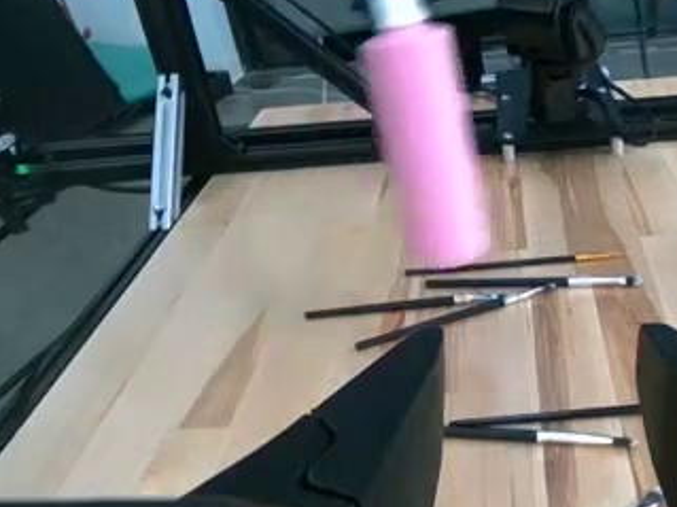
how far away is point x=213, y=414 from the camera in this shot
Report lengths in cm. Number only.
43.9
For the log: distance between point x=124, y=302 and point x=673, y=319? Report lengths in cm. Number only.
40.5
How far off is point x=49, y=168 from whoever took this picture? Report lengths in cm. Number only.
80.1
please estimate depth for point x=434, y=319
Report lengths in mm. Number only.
467
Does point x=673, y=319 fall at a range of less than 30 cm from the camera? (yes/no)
no
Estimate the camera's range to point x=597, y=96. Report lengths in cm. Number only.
65.5
